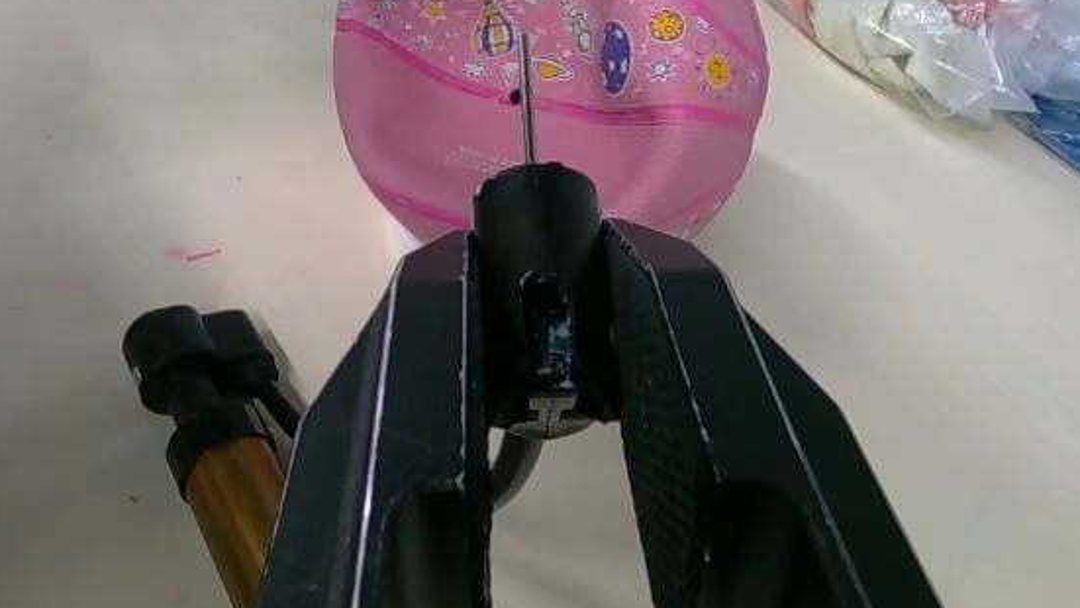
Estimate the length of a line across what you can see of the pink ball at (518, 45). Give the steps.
True size ≈ 15.9 cm
Opposite edges: (336, 47), (763, 43)
Apparent size = sqrt((763 - 336)^2 + (47 - 43)^2) = 427 px
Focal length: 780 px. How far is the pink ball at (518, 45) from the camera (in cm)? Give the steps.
Depth = focal length * true size / apparent size = 780 * 15.9 / 427 = 29.0 cm
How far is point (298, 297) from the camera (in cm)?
30.6
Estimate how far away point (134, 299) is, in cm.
29.4
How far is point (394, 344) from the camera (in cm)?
7.1
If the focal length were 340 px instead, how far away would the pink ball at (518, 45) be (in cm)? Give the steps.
Depth = focal length * true size / apparent size = 340 * 15.9 / 427 = 12.7 cm
